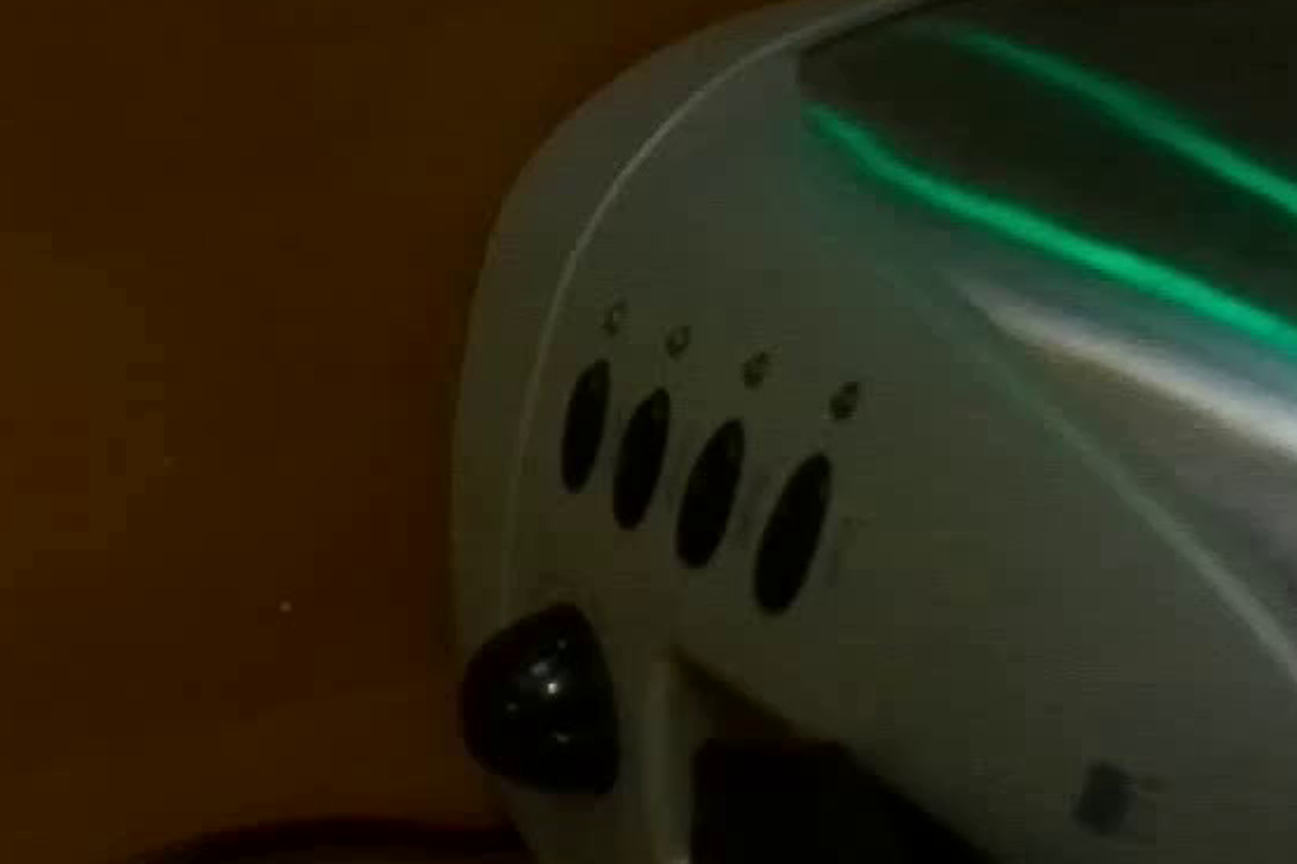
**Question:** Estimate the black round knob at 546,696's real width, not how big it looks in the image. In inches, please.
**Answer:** I'd estimate 0.8 in.

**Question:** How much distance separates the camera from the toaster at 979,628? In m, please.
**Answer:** Somewhere near 0.157 m.

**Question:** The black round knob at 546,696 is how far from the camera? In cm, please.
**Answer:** The black round knob at 546,696 sits about 21.2 cm away.

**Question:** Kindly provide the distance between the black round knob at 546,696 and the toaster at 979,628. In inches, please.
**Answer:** approx 2.7 in

